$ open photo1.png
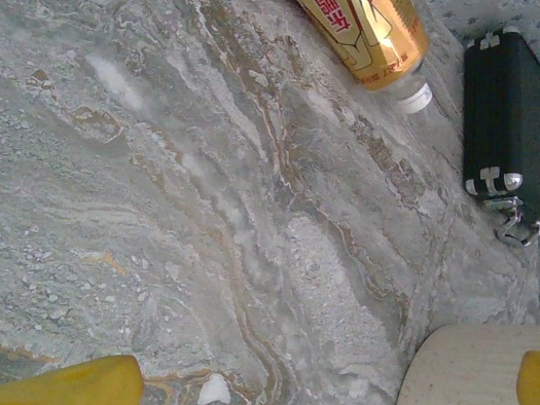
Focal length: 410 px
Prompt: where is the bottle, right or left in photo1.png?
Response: Right.

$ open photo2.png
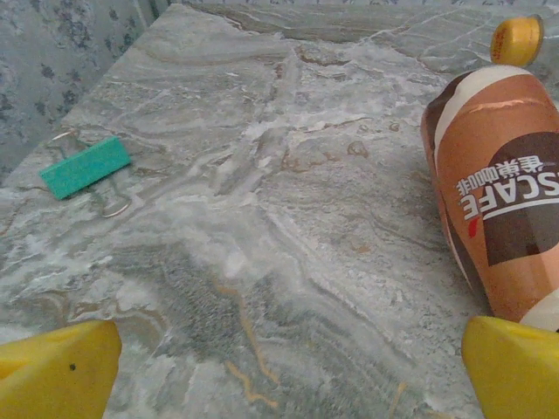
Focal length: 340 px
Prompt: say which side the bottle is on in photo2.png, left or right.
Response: Right.

